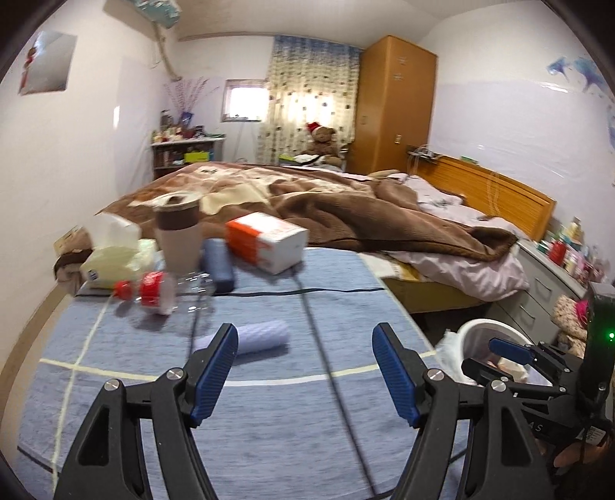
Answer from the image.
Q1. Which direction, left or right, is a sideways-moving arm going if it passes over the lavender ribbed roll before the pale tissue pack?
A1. left

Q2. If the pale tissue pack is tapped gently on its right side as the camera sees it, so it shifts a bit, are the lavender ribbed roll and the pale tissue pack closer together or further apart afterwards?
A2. further apart

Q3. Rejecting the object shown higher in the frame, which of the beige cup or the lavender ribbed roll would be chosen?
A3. the lavender ribbed roll

